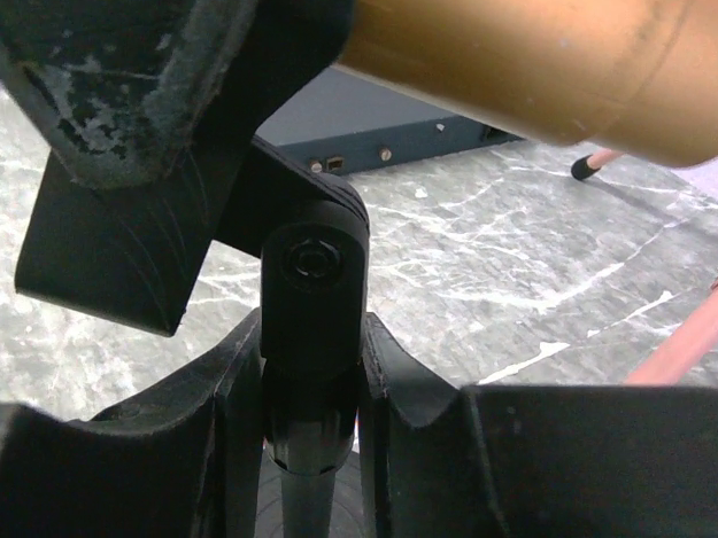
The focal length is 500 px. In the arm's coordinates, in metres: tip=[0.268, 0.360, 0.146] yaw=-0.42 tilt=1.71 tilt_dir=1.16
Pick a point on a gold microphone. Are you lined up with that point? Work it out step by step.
Gold microphone: at (642, 70)
Spot straight below the gripper: (302, 510)
Offset right in the image ≈ 0.037 m
Offset up in the image ≈ -0.036 m, after correcting for the viewing angle (in raw pixels, the point is above the landing spot)
Image right, in the arm's axes = (cos(yaw), sin(yaw)) = (cos(-0.42), sin(-0.42)) = (0.913, -0.408)
Image up, in the arm's axes = (-sin(yaw), cos(yaw)) = (0.408, 0.913)
Move = offset right × image right + offset up × image up = 0.037 × (0.913, -0.408) + (-0.036) × (0.408, 0.913) = (0.019, -0.048) m
Target = tip + move = (0.268, 0.360) + (0.019, -0.048) = (0.287, 0.312) m
Length of the move = √(0.019² + (-0.048)²) = 0.052 m
Lined up (within 0.02 m)? 0.052 ≥ 0.02, so no
